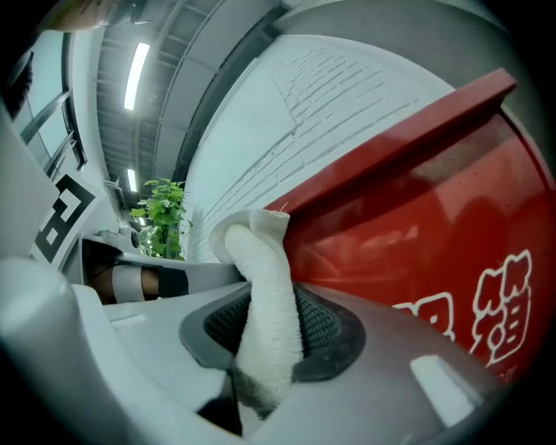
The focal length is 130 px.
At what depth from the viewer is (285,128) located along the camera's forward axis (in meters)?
0.495

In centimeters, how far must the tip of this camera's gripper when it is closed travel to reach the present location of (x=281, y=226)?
4.9

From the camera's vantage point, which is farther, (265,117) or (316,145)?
(265,117)

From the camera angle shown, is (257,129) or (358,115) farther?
(257,129)

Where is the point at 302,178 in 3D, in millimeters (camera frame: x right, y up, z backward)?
(86, 127, -408)

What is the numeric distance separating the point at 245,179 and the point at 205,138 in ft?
6.447

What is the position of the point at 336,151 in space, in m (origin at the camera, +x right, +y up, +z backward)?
(0.174, 0.190, -0.333)

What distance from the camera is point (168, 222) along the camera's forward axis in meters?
1.035

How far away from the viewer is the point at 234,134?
0.901 metres

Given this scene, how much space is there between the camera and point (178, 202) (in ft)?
3.775

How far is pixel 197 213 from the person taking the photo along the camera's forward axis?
131.7 cm

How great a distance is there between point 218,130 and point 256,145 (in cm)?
114.0

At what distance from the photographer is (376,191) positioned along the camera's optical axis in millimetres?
73

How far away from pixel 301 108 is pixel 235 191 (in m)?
0.529

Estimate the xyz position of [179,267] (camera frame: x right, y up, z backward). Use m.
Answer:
(-0.068, -0.035, -0.078)

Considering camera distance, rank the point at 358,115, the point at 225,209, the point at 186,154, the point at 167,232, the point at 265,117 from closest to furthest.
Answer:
the point at 358,115 → the point at 265,117 → the point at 225,209 → the point at 167,232 → the point at 186,154

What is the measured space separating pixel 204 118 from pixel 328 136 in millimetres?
2576

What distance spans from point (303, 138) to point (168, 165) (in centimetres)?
343.2

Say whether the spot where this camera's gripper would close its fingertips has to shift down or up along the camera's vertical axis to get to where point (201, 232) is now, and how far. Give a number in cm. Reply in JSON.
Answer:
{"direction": "down", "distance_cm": 8.1}

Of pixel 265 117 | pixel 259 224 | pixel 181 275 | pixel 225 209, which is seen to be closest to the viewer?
pixel 181 275

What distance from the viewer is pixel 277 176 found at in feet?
1.616

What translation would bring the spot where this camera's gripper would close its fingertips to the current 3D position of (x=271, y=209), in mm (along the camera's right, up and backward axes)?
(3, 62, -17)

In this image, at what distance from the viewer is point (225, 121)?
4.040ft

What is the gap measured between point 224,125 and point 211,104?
1.144m

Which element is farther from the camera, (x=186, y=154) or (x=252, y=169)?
(x=186, y=154)

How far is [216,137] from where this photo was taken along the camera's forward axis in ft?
4.339

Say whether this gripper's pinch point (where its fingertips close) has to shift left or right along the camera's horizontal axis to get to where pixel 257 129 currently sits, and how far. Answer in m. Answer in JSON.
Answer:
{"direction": "left", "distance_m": 0.096}
